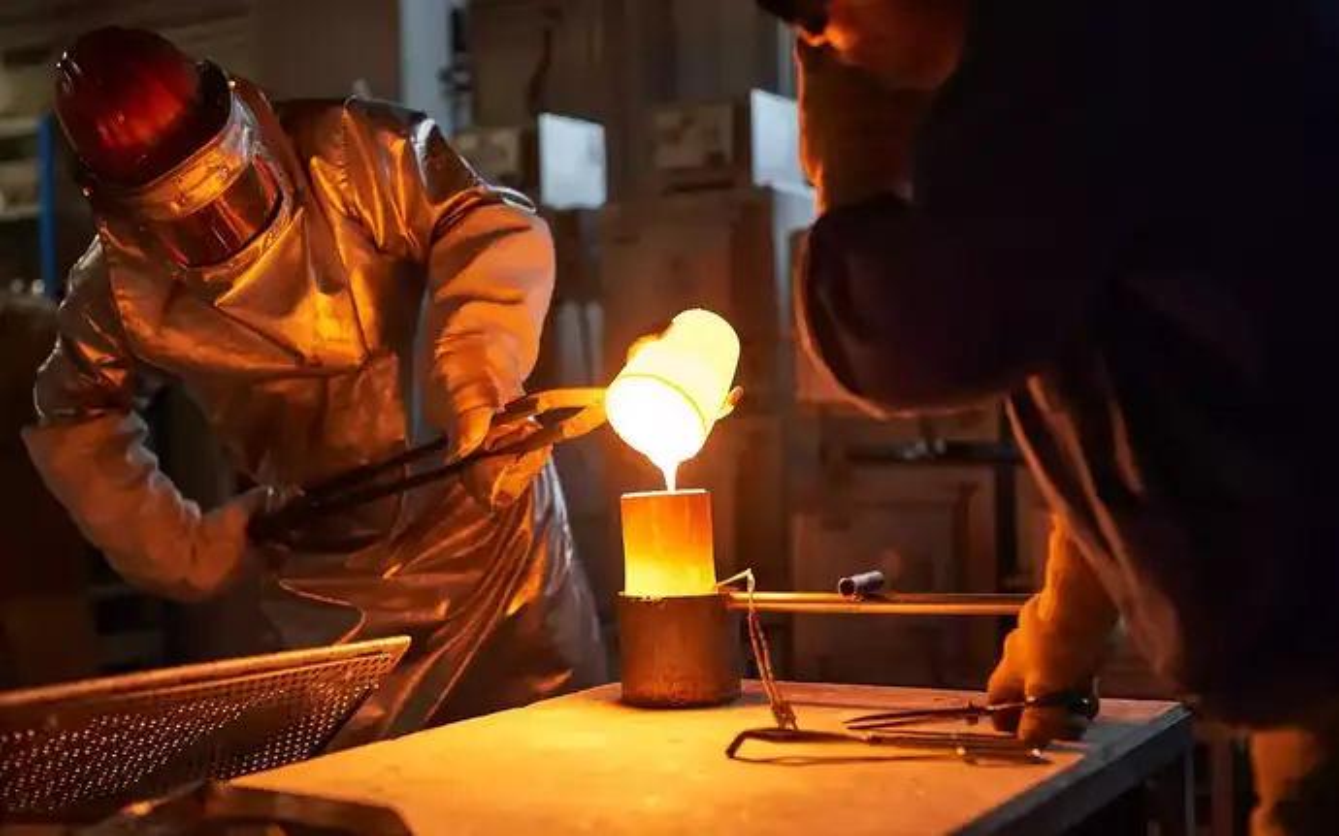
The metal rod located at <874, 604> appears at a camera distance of 9.5 ft.
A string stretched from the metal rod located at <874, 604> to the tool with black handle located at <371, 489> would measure 2.6 ft.
